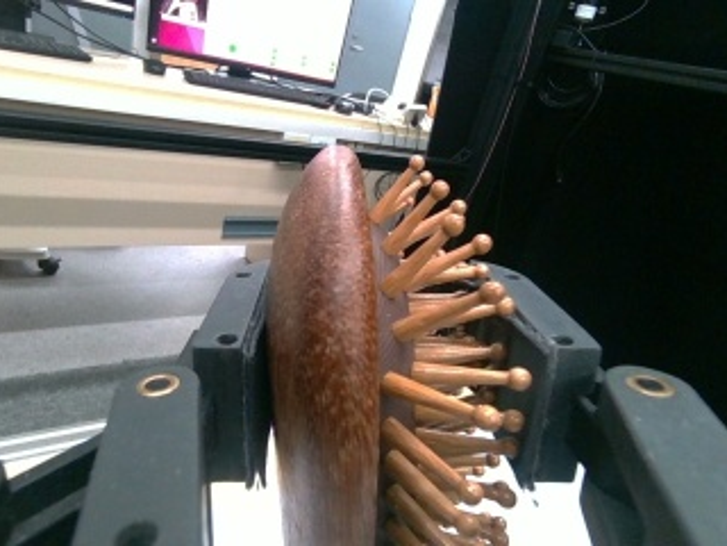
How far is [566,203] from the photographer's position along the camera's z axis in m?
1.38

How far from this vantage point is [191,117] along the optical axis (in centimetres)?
115.3

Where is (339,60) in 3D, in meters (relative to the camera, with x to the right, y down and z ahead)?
(-0.083, -0.721, 1.667)

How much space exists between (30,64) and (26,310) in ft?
2.48

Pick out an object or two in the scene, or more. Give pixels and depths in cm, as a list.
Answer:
- desk (12, 171): 104.7 cm

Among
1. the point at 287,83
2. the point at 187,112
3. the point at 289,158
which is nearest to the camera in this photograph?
the point at 289,158

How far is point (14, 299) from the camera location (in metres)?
1.45

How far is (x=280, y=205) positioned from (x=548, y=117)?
778 millimetres

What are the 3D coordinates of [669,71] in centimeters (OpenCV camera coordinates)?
(63.2, -41.8, 107.2)

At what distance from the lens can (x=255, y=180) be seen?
1.38 metres

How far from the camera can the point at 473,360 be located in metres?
0.10

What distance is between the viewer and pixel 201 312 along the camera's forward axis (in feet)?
5.45

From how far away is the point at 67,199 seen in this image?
44.90 inches

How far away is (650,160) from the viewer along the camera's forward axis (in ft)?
3.90

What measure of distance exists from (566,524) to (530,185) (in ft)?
3.77

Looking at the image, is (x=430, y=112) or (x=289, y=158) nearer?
(x=289, y=158)

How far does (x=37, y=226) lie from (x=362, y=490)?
1336mm

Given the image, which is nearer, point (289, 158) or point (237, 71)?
point (289, 158)
